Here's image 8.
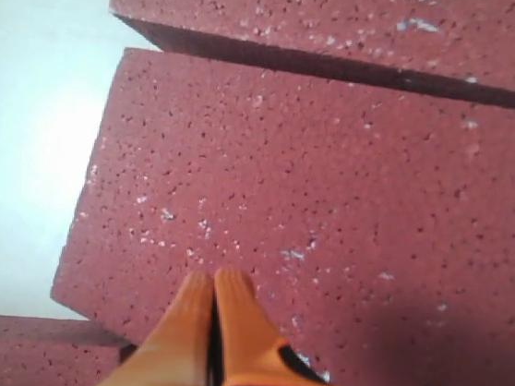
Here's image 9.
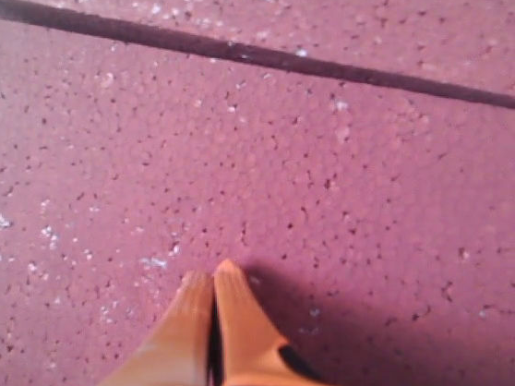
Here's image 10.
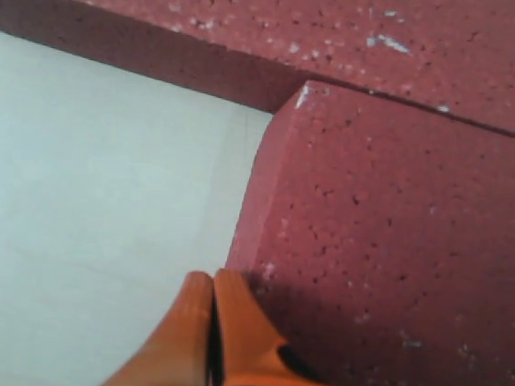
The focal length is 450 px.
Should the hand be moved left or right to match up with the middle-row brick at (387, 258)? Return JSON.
{"value": "right"}
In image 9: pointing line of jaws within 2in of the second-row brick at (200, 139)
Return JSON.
{"value": true}
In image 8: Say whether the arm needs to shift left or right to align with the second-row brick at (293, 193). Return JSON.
{"value": "right"}
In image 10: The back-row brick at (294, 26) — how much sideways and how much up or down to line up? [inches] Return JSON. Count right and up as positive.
{"right_in": 1, "up_in": 3}
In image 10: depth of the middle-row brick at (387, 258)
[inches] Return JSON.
{"value_in": 5}
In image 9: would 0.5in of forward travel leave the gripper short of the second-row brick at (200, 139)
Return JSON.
{"value": true}
